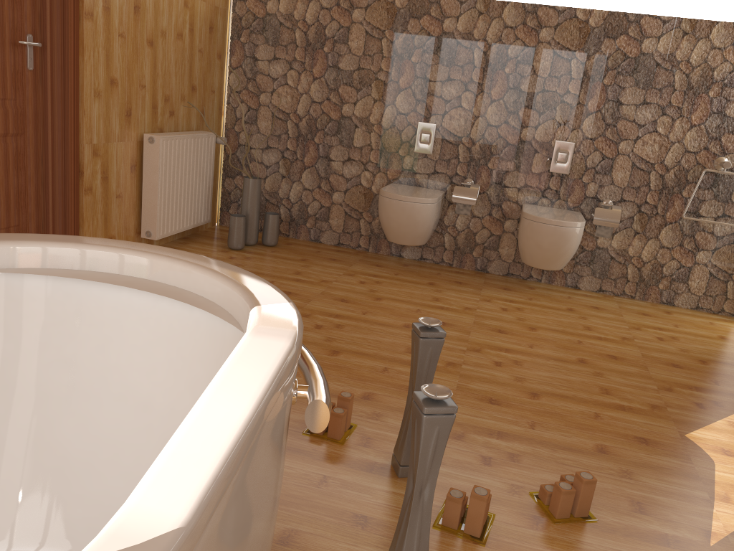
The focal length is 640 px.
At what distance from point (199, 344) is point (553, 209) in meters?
3.17

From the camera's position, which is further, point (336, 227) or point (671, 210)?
point (336, 227)

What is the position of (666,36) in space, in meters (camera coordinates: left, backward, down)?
(-1.76, -3.72, -1.40)

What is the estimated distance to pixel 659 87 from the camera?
3.79 meters

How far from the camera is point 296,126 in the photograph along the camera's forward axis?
4.38 meters

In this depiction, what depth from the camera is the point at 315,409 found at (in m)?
1.03

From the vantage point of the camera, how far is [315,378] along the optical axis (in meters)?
1.12

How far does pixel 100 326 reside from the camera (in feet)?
4.41

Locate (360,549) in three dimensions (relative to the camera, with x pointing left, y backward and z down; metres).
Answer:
(0.02, -1.55, 0.67)

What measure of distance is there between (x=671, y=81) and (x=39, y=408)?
148 inches

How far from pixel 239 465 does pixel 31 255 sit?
777 millimetres

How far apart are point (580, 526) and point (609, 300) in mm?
2553

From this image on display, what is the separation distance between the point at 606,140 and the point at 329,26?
1.92m

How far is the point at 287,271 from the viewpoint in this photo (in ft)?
12.4

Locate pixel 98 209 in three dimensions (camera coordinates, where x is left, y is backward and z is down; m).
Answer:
(1.41, -3.33, -0.34)

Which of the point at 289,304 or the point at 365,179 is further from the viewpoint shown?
the point at 365,179

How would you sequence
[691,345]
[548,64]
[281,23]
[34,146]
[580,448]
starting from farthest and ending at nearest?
[281,23], [548,64], [691,345], [34,146], [580,448]

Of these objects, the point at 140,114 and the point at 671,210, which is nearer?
the point at 140,114

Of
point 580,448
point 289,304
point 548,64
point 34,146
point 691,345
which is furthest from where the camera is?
point 548,64

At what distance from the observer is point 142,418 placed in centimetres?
134

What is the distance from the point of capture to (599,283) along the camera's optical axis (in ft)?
13.6

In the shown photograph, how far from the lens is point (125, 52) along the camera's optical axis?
10.9 ft

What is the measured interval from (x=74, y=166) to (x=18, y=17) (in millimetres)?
692
